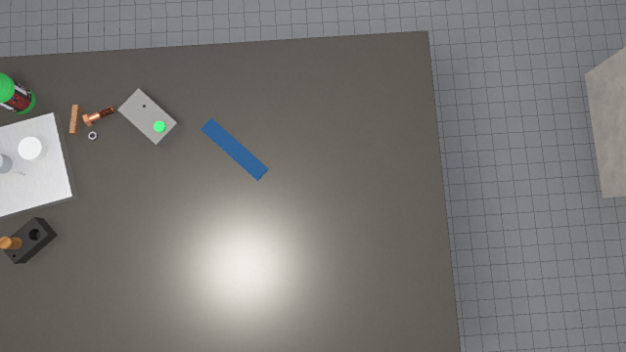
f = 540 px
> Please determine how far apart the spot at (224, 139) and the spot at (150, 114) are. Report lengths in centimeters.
15.8
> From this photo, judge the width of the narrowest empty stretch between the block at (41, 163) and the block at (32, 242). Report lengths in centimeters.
2.1
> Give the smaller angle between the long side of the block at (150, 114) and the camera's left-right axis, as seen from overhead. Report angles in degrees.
42
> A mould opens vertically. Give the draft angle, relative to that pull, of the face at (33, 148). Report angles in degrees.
90
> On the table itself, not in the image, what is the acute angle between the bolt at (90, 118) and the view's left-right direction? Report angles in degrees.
24
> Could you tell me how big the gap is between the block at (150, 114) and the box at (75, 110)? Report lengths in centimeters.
8.9
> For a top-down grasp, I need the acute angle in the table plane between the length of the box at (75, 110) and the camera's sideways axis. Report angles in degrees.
87
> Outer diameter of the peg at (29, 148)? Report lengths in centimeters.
4.7
